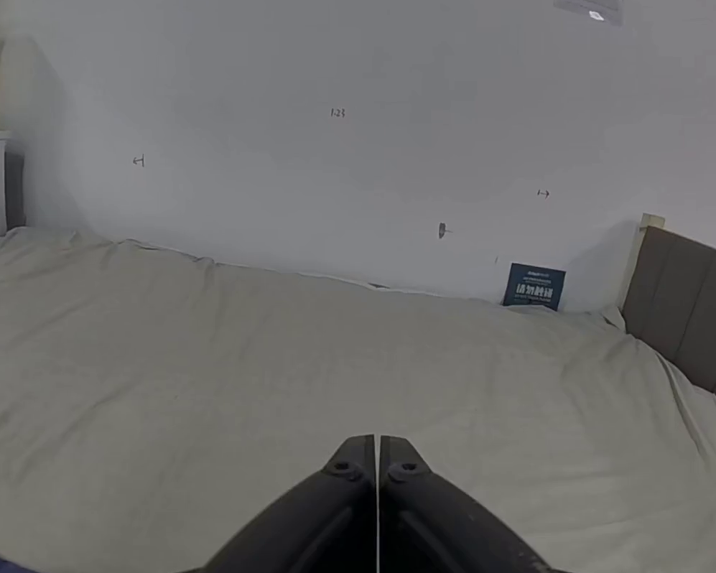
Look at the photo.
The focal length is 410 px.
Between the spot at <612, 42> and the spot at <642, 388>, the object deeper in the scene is the spot at <612, 42>.
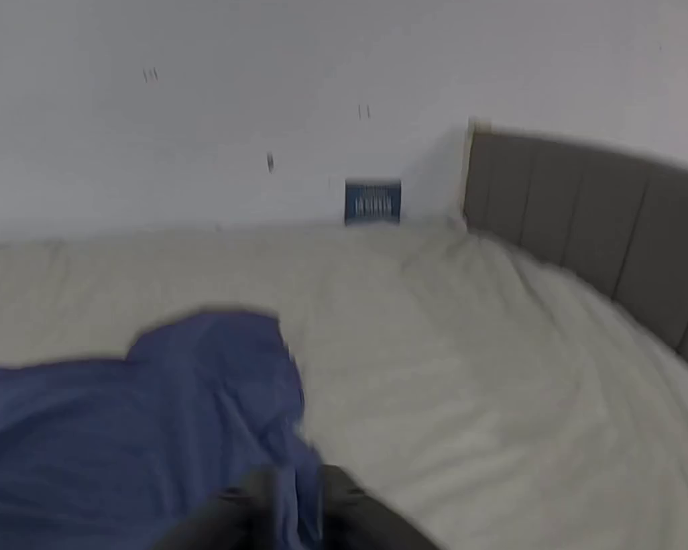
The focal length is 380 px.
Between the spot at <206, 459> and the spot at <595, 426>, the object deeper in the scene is the spot at <595, 426>.
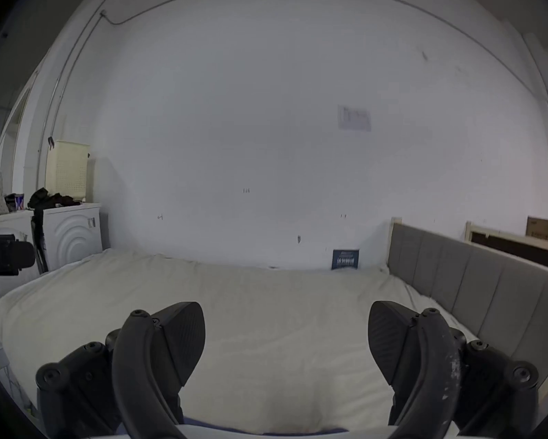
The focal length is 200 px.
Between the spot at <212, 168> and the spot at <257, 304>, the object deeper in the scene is the spot at <212, 168>.
